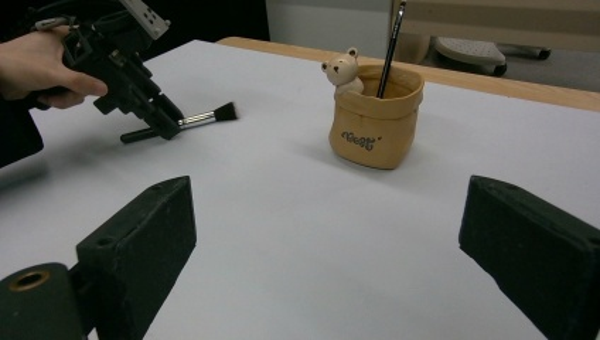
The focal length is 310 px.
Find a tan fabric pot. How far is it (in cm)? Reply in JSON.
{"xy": [375, 116], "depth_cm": 25.7}
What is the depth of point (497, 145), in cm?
30.7
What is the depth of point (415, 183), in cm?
27.8
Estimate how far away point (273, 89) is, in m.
0.45
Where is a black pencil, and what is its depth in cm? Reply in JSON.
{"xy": [392, 48], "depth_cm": 28.5}
